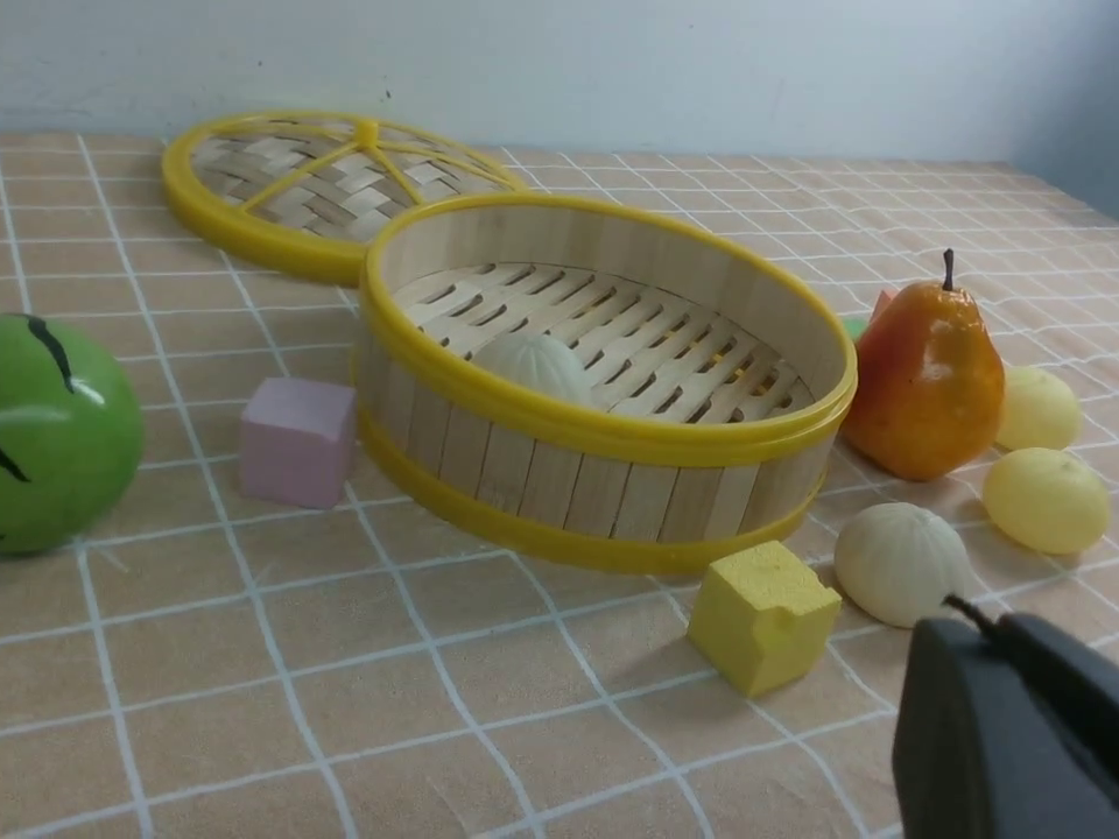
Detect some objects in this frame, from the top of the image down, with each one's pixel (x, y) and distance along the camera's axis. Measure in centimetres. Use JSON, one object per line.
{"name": "bamboo steamer lid", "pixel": [304, 195], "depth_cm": 57.9}
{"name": "white dumpling toy", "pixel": [542, 364], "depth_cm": 39.5}
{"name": "bamboo steamer basket", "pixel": [724, 387], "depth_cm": 48.5}
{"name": "yellow dumpling toy", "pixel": [1039, 409], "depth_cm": 53.1}
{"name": "purple cube", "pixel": [297, 435], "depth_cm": 37.7}
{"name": "yellow dumpling toy", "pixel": [1046, 500], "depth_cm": 45.6}
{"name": "white dumpling toy", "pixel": [898, 562], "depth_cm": 39.2}
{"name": "yellow cube", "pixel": [762, 618], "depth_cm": 34.7}

